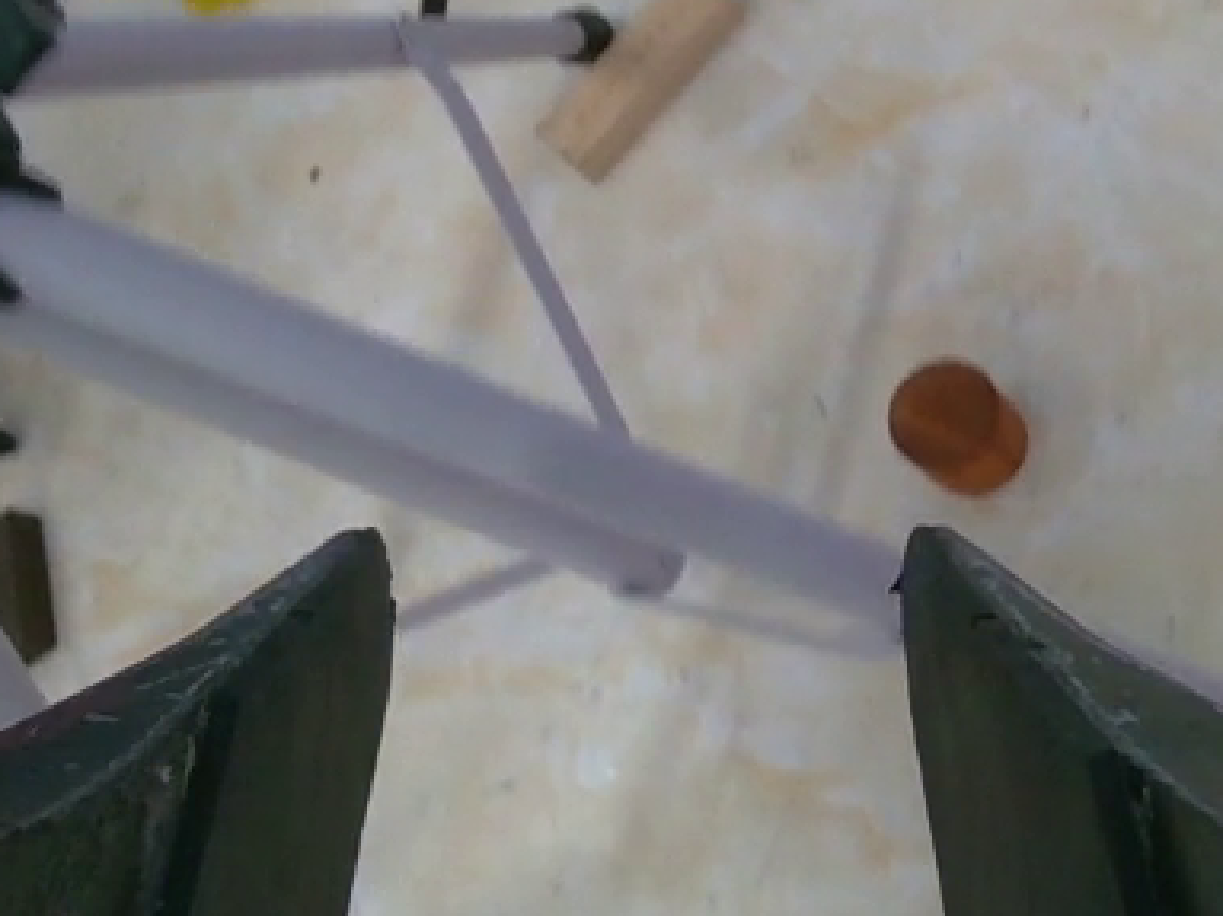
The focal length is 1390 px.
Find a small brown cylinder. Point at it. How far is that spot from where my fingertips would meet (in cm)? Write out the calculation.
Where the fingertips would meet: pixel (644, 555), depth ≈ 14.9 cm
Small brown cylinder: pixel (956, 432), depth ≈ 34.3 cm
Ahead = object depth - fingertip depth = 34.3 - 14.9 = 19.4 cm
Right of the fingertips ≈ 7.2 cm
Down from the fingertips ≈ -0.4 cm
Straight-line distance = √(ahead² + right² + down²) = √(19.4² + 7.2² + (-0.4)²) = 20.7 cm
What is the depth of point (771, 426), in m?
0.40
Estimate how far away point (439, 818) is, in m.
0.41
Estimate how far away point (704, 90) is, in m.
0.46
